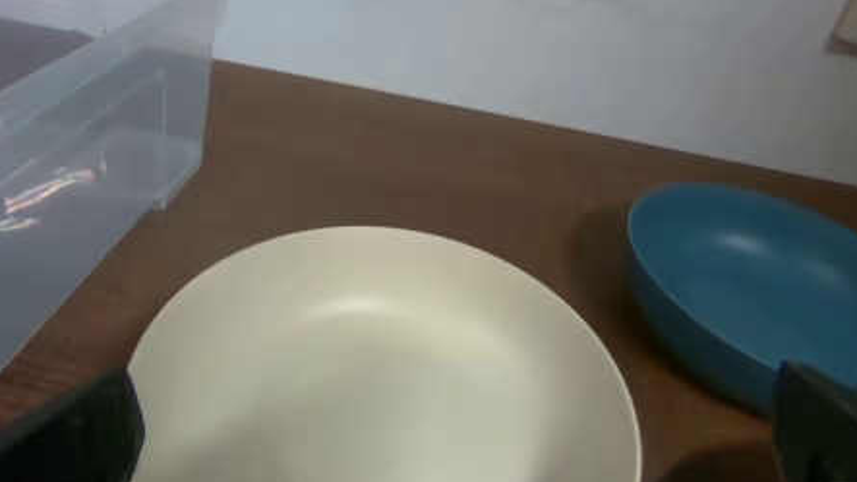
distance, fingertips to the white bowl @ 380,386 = 224 millimetres
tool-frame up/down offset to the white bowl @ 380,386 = 150 millimetres down
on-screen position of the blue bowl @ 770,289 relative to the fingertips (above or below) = above
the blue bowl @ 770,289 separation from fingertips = 421 millimetres
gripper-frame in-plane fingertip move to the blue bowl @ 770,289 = 231 millimetres right, 188 millimetres down
